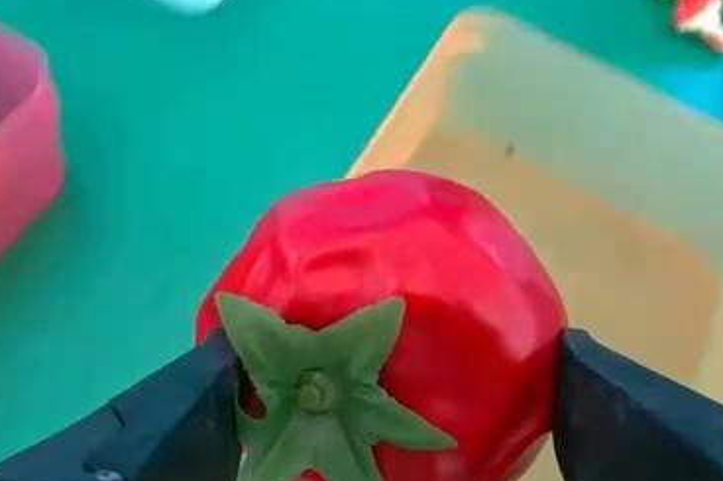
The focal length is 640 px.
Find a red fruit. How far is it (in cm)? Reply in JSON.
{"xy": [386, 307], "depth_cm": 9.4}
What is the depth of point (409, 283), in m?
0.096
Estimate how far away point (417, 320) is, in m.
0.096
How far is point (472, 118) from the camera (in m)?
0.337
